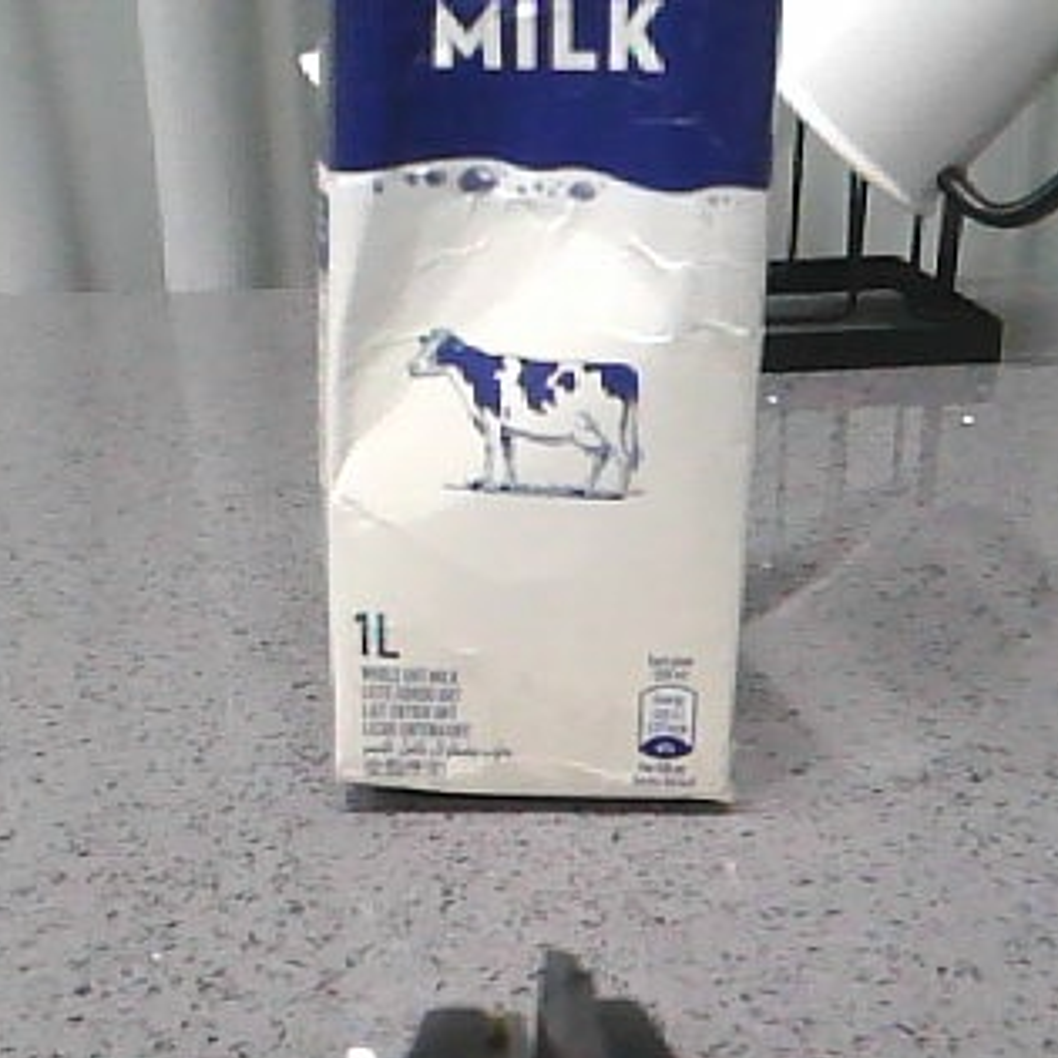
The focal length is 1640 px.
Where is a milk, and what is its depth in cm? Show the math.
Position in the image: (545, 166)
Opposite edges: (322, 390), (755, 400)
Size in pixels = √((755 - 322)² + (400 - 390)²) = 433 px
Physical size ≈ 7.1 cm
Depth = focal length × physical size / size in pixels = 1640 × 7.1 / 433 = 26.9 cm
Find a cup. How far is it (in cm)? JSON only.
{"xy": [905, 85], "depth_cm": 52.2}
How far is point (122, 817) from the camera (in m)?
0.307
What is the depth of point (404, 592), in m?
0.285
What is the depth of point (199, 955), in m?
0.265
